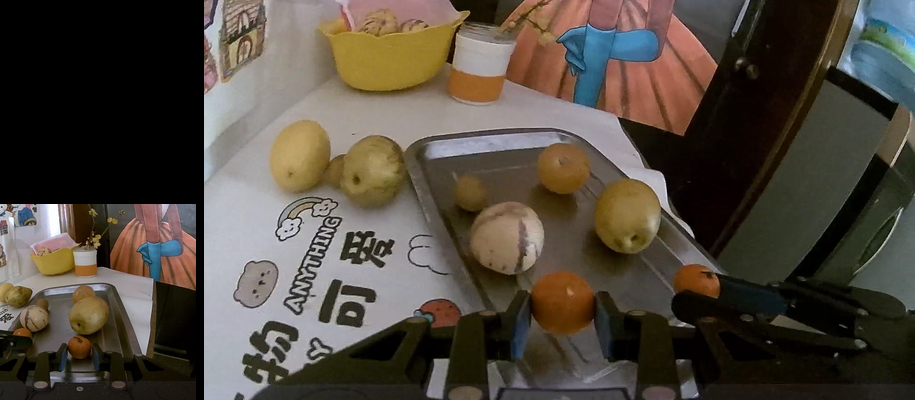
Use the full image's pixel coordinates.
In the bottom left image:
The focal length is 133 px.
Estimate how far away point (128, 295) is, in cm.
31.3
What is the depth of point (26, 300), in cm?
29.8
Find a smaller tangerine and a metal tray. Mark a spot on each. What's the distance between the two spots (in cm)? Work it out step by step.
Smaller tangerine: pixel (79, 346), depth ≈ 13.7 cm
Metal tray: pixel (121, 316), depth ≈ 20.7 cm
Offset across the image ≈ 7.4 cm
Depth offset = 20.7 − 13.7 = 7.0 cm
Distance = √(offset across the image² + depth offset²) = √(7.4² + 7.0²) = 10.2 cm
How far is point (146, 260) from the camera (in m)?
0.60
